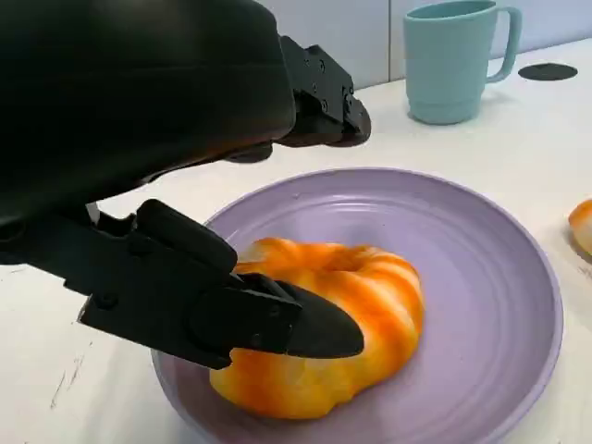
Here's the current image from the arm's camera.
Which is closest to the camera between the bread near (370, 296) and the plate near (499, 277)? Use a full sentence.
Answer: Of the two, the bread near (370, 296) and the plate near (499, 277), the one nearest the camera is the bread.
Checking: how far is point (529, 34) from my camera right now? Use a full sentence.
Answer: From the lens, point (529, 34) is about 485 millimetres away.
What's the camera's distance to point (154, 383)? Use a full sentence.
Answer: Along the camera's viewing axis, point (154, 383) is 180 millimetres out.
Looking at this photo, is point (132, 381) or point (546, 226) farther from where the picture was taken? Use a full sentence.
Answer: Between point (132, 381) and point (546, 226), the greater distance from the camera belongs to point (546, 226).
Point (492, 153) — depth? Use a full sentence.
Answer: The depth of point (492, 153) is 303 millimetres.
